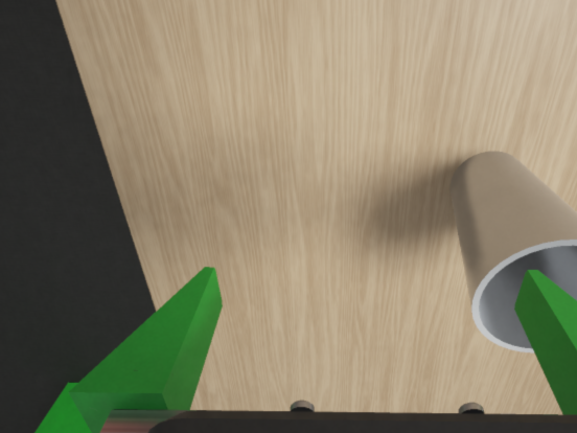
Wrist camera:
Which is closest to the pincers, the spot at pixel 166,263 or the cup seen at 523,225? The cup seen at 523,225
